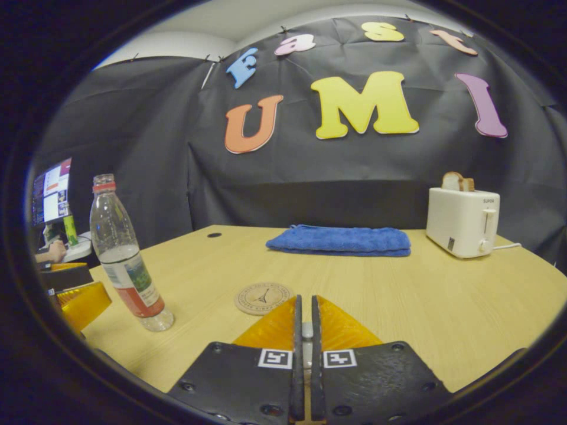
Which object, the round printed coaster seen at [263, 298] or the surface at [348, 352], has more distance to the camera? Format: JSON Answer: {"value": "round printed coaster seen at [263, 298]"}
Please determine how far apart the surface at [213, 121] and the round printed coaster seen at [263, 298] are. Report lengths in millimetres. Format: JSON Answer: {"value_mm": 1065}
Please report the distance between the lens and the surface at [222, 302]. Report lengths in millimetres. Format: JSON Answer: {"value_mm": 259}
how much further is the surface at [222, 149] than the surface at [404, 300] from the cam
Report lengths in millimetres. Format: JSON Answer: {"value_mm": 668}
